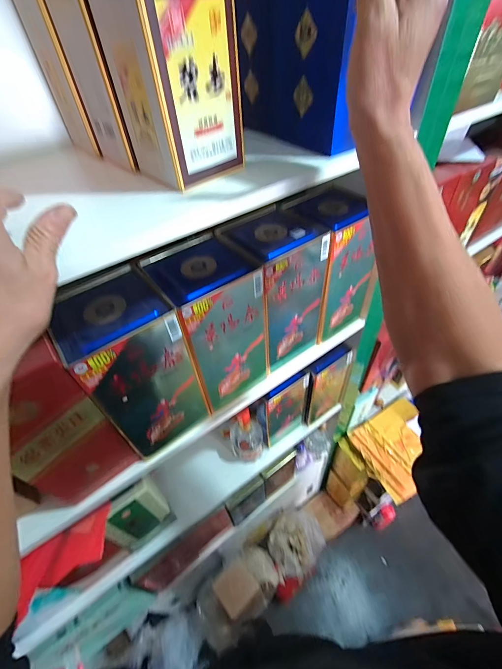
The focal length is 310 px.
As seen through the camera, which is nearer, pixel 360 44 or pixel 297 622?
pixel 360 44

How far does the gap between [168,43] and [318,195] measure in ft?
1.254

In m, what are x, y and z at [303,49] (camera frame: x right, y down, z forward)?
(0.063, -0.343, 0.371)

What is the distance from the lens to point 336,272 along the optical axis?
0.573 m

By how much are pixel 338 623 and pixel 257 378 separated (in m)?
1.688

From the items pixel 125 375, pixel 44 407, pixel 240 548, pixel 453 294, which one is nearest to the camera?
pixel 453 294

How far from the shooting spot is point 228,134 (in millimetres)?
359

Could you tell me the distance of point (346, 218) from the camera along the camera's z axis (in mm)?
524

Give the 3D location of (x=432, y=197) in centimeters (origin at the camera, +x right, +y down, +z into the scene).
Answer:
(16.6, -12.5, 28.2)

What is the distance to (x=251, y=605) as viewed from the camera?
1068 millimetres

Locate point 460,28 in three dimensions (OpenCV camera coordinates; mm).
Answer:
(267, -390, 392)

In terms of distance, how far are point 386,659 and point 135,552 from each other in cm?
71.8

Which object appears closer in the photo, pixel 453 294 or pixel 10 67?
pixel 453 294

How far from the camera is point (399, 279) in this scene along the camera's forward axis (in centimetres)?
31.4

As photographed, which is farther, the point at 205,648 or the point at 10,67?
the point at 205,648

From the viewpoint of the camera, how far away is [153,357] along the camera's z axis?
0.411 meters

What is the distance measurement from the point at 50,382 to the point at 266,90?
1.611 ft

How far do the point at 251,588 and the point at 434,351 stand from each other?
119.6 cm

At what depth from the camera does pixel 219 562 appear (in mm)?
1380

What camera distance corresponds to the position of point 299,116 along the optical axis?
1.383 feet

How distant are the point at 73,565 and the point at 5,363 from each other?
54.1 centimetres

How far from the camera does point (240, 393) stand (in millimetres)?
602

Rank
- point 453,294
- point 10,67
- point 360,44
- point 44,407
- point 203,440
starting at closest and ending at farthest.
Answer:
point 360,44
point 453,294
point 44,407
point 10,67
point 203,440
